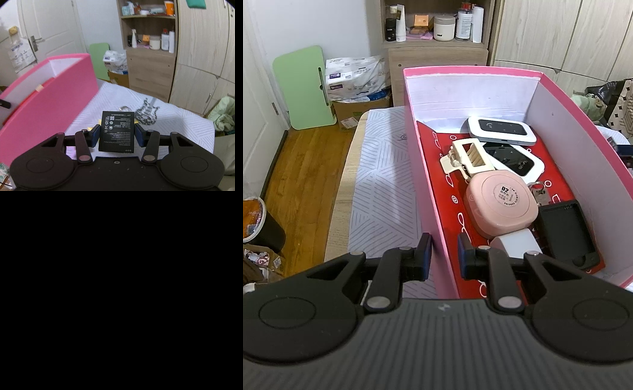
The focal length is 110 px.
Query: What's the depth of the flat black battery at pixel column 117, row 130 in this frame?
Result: Approximately 12.6 cm.
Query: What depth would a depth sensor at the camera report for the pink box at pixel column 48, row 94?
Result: Approximately 16.0 cm.
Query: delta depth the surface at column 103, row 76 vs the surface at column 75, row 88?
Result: Approximately 146.8 cm.
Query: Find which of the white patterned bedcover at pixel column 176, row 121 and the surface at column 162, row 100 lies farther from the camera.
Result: The surface at column 162, row 100.
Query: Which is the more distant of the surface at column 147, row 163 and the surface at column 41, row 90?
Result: The surface at column 41, row 90.
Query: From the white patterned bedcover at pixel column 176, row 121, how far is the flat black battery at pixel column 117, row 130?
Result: Approximately 14.4 cm.
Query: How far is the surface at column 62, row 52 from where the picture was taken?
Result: Approximately 123.2 cm.
